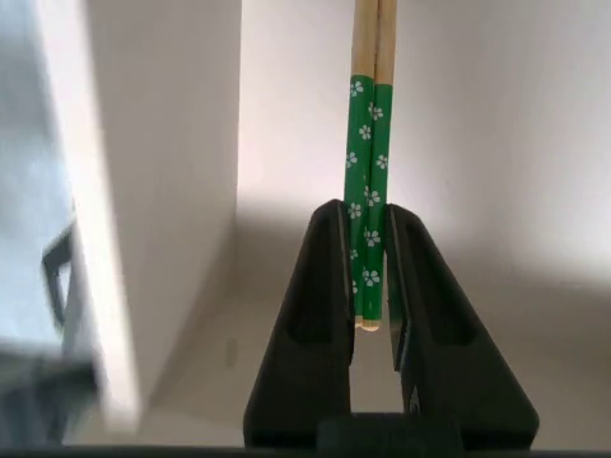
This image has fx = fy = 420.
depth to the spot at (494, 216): 11.2 inches
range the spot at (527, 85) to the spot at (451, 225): 4.1 inches
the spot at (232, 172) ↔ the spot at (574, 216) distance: 9.5 inches
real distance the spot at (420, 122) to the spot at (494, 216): 3.4 inches
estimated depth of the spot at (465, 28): 9.5 inches
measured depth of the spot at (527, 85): 9.7 inches
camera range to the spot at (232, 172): 12.0 inches
